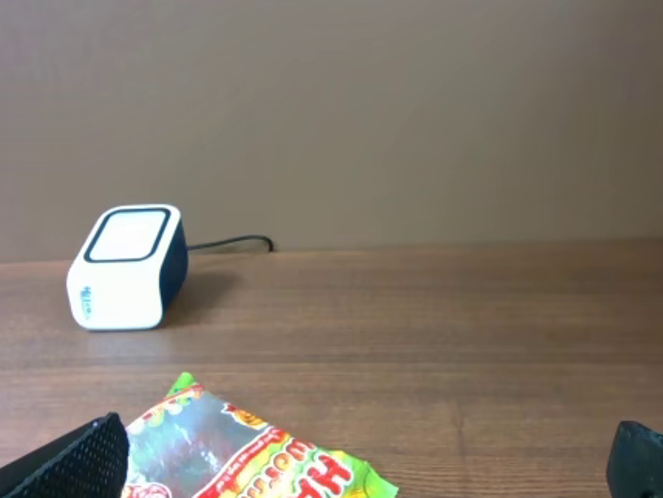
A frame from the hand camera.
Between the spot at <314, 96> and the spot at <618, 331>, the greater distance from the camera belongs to the spot at <314, 96>.
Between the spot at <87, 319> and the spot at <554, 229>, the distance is 21.0 in.
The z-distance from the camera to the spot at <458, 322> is 18.3 in.
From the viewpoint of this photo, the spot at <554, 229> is 24.0 in away.
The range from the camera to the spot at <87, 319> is 19.6 in.
